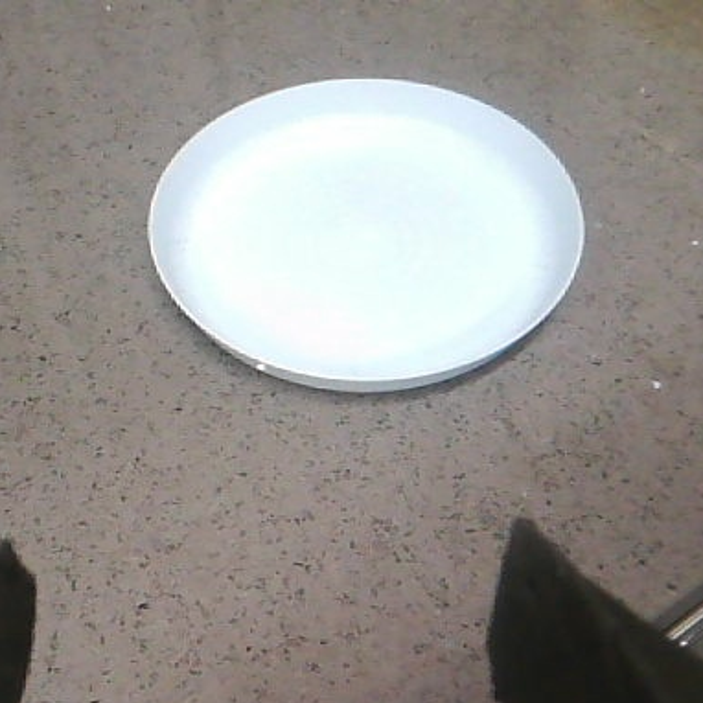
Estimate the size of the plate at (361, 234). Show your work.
Actual span ≈ 18.1 cm
Edges: (149, 235), (582, 235)
Span in pixels = 582 − 149 = 433 px
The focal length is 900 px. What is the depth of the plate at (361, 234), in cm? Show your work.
Distance = focal length × actual span ÷ span in pixels = 900 × 18.1 ÷ 433 = 37.6 cm
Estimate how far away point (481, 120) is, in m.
0.421
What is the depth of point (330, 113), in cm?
43.9
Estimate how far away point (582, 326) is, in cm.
36.8
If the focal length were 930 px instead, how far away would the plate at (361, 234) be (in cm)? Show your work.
Distance = focal length × actual span ÷ span in pixels = 930 × 18.1 ÷ 433 = 38.9 cm
